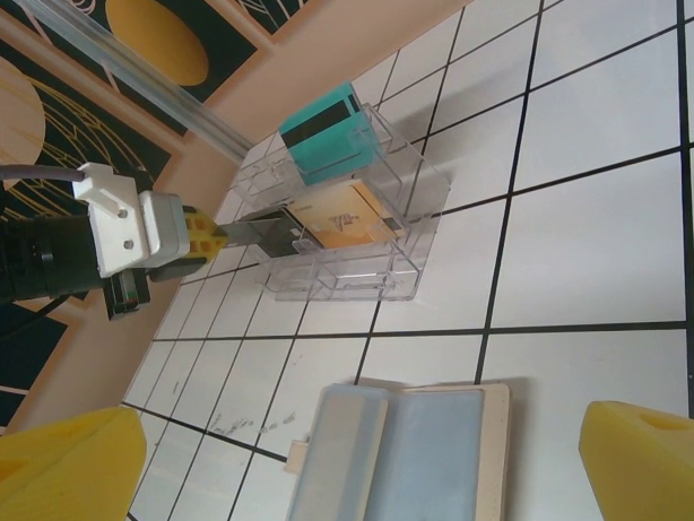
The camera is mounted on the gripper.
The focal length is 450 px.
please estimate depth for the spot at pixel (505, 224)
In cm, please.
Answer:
29.2
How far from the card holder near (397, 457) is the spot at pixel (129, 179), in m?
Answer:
0.229
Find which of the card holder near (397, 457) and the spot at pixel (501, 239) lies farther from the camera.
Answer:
spot at pixel (501, 239)
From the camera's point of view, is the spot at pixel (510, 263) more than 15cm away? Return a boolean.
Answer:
True
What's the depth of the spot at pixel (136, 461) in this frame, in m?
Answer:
0.091
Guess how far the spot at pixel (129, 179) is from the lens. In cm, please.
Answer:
27.4
